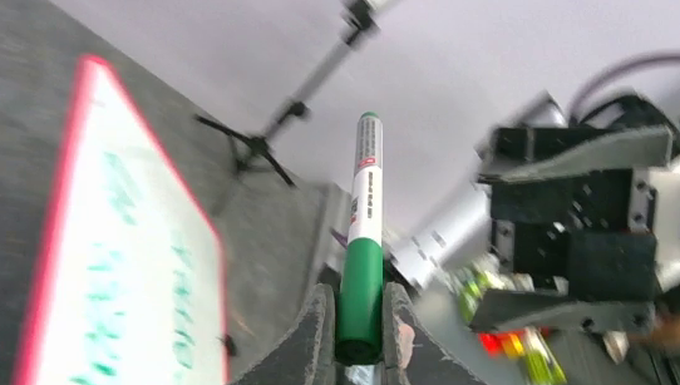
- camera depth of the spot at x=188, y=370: 48.2 cm
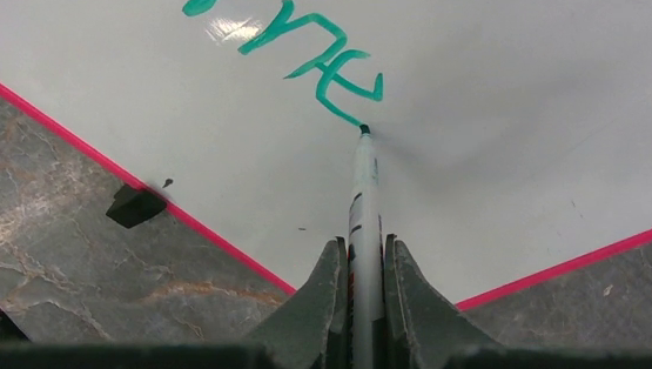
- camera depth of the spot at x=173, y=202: 23.9 cm
